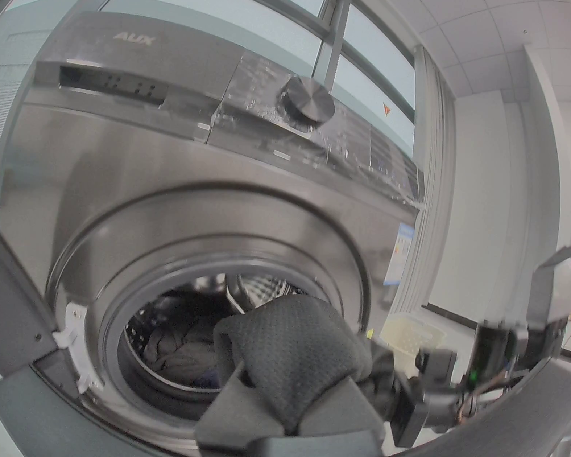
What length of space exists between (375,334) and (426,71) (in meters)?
2.404

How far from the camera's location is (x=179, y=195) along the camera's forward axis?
14.7 centimetres

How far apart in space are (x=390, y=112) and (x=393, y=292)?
5.513 feet

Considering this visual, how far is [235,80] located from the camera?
0.136 meters

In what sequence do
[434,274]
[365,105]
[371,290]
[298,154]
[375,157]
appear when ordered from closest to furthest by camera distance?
1. [298,154]
2. [375,157]
3. [371,290]
4. [365,105]
5. [434,274]

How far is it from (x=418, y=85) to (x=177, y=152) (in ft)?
7.522

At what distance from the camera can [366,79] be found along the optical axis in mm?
1157

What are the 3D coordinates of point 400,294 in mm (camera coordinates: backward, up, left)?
(-1330, -539, -910)

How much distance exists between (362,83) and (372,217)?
1486 mm

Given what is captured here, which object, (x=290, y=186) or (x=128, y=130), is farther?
(x=290, y=186)

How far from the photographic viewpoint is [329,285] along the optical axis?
0.242m

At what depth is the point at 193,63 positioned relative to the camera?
0.381 feet

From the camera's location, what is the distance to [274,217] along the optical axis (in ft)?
0.622

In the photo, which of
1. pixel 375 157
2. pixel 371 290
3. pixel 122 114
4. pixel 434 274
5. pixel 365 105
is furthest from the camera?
pixel 434 274

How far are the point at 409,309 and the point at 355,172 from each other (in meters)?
1.912

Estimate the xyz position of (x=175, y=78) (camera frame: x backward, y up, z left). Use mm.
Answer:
(-110, 119, 89)

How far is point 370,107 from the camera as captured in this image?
1209mm

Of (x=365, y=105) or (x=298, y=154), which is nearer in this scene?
(x=298, y=154)

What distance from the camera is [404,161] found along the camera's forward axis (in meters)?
0.271

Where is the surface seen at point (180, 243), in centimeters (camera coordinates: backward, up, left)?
(-15.7, -1.5, 9.5)

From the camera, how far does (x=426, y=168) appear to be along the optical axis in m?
1.285

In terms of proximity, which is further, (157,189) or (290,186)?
(290,186)

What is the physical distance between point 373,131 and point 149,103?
0.268 meters
